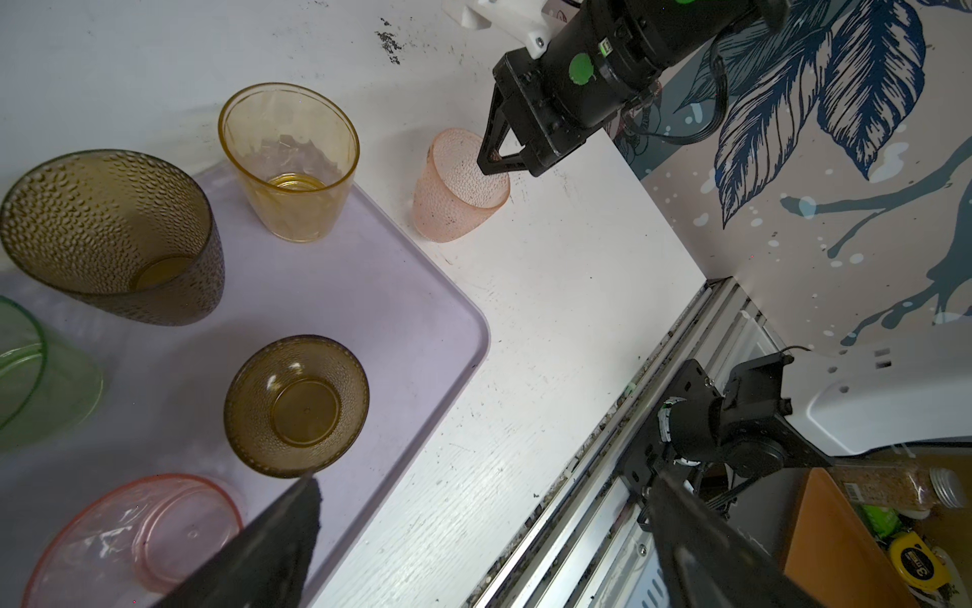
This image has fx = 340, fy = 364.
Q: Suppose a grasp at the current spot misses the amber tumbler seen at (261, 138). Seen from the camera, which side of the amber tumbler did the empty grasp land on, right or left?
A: right
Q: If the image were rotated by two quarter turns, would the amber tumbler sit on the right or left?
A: right
